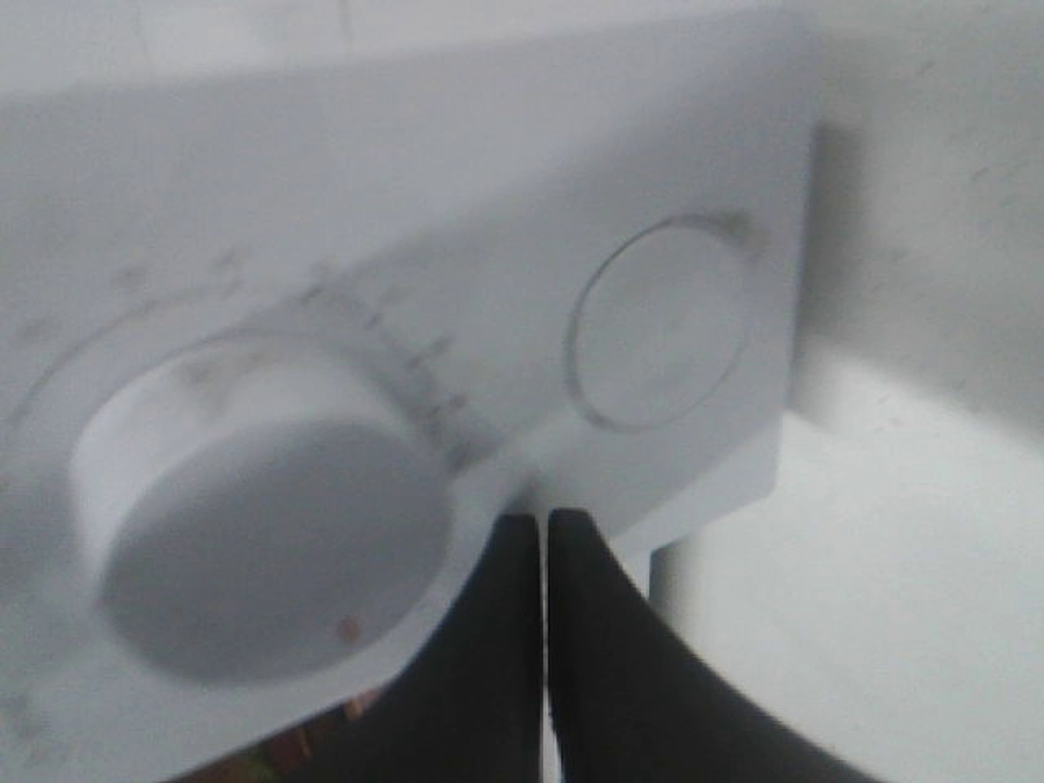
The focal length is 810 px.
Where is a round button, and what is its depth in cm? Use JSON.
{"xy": [263, 504], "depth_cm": 8.1}
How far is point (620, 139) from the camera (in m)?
0.102
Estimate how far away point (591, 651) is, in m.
0.082
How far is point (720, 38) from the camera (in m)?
0.106
